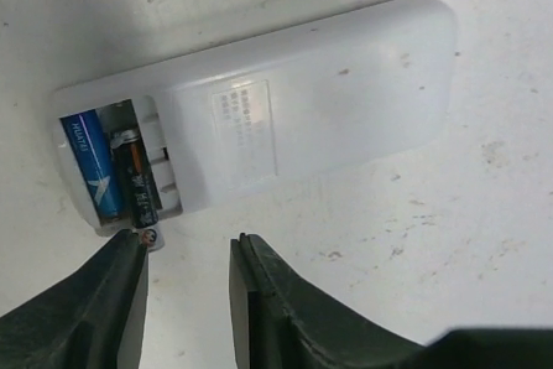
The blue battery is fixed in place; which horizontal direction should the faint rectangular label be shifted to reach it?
left
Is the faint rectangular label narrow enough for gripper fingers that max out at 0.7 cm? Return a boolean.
false
